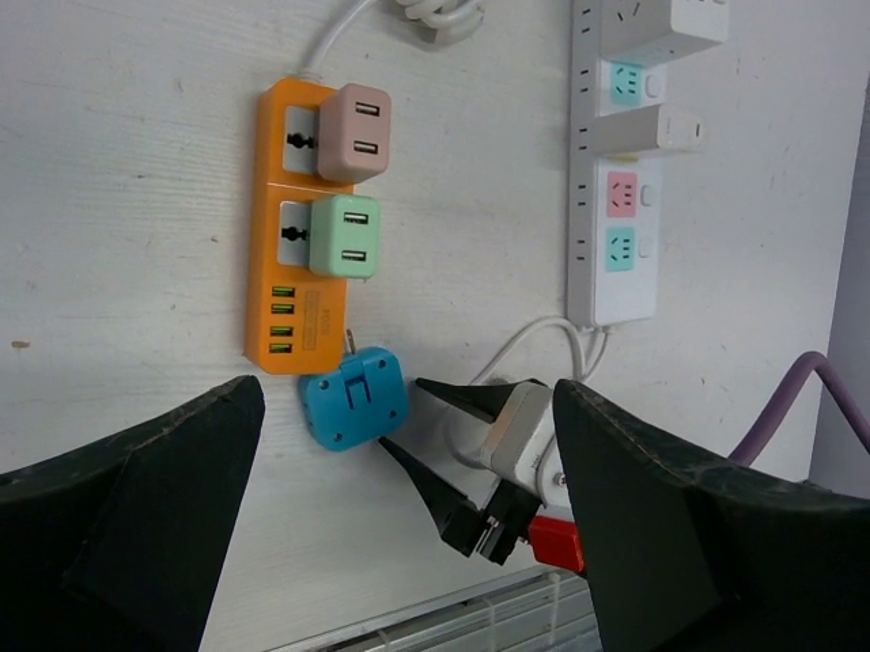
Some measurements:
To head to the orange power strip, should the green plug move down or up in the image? down
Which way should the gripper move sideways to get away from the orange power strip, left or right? right
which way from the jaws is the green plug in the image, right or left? left
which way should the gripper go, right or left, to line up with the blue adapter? left
